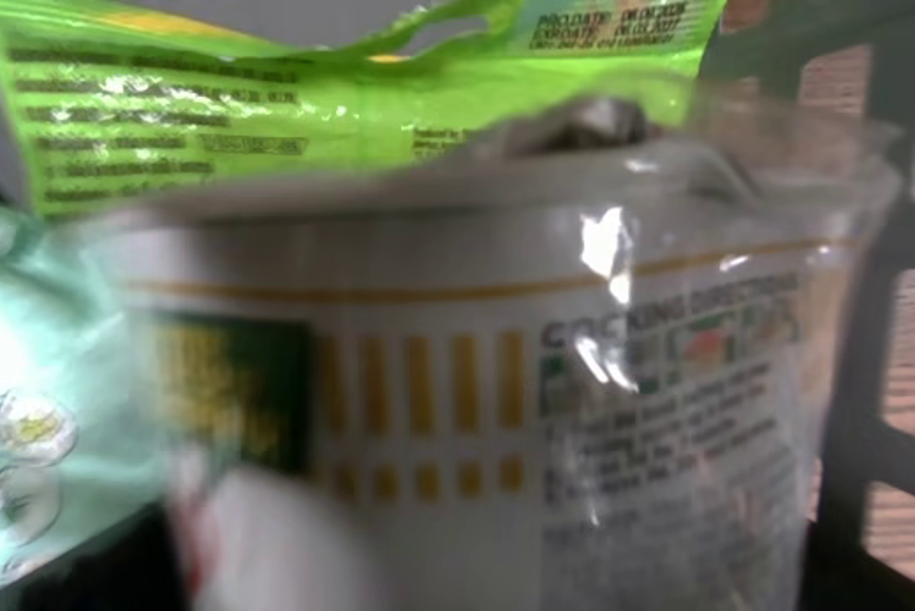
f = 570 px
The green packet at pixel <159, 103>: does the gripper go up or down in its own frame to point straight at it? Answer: up
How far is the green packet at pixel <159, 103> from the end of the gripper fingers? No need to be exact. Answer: around 0.09 meters
